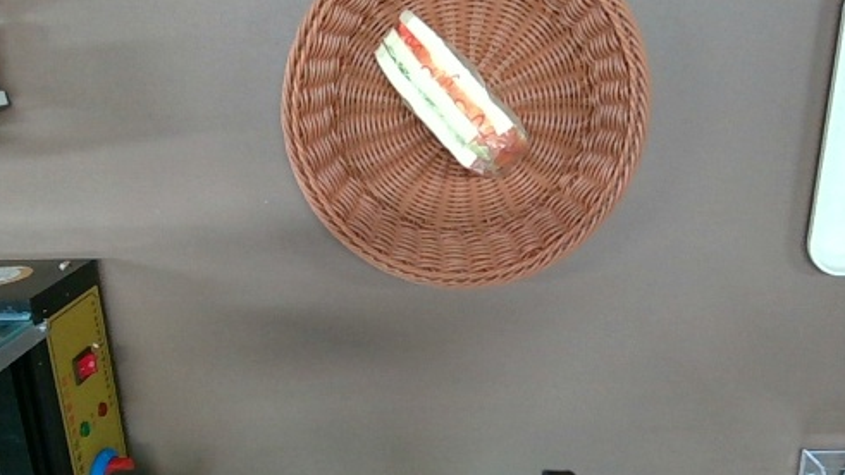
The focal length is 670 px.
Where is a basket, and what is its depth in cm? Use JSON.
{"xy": [358, 188], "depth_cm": 59.5}
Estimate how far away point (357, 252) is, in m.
0.574
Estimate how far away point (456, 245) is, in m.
0.597
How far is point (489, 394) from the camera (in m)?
0.670
